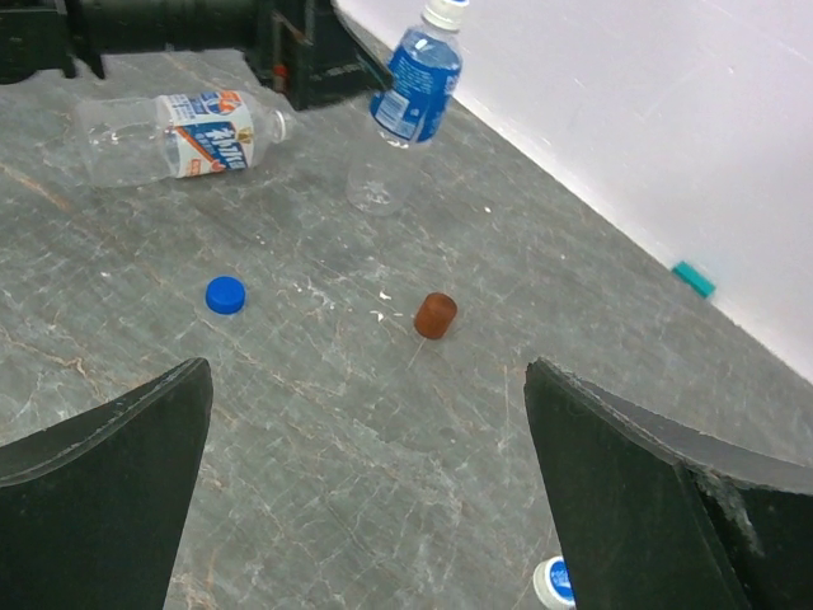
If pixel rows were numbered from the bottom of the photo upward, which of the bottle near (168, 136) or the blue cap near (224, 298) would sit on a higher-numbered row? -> The bottle
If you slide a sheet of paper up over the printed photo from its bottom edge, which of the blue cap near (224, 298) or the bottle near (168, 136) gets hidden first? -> The blue cap
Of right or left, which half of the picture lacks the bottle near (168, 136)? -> Right
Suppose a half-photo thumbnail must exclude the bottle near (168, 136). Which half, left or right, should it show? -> Right
